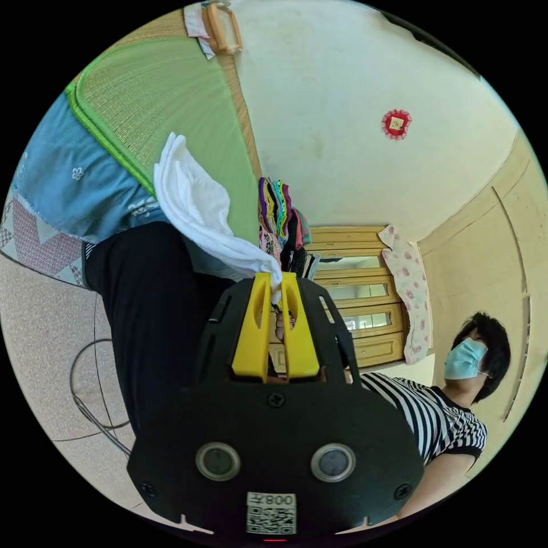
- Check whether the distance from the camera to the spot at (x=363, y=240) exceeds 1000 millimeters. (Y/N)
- Y
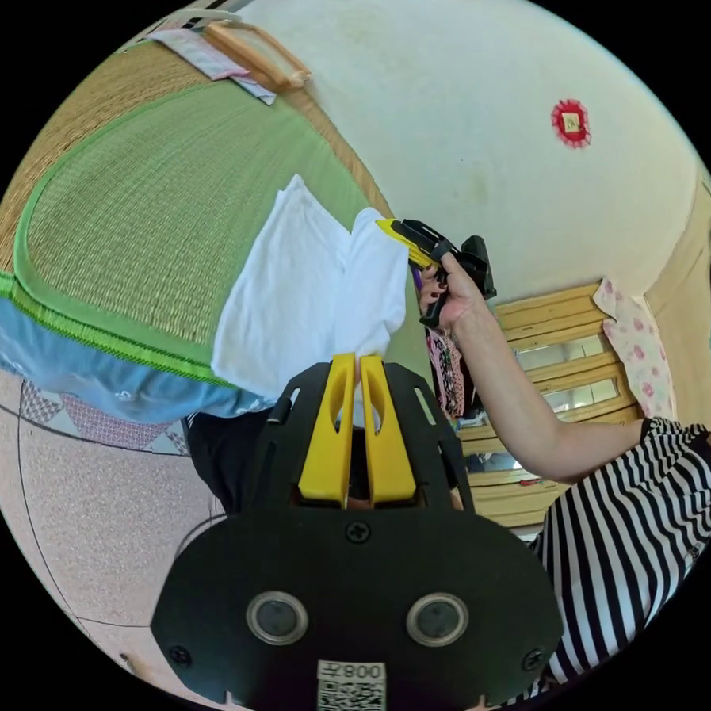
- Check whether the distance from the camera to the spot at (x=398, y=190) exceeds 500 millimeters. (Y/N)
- Y
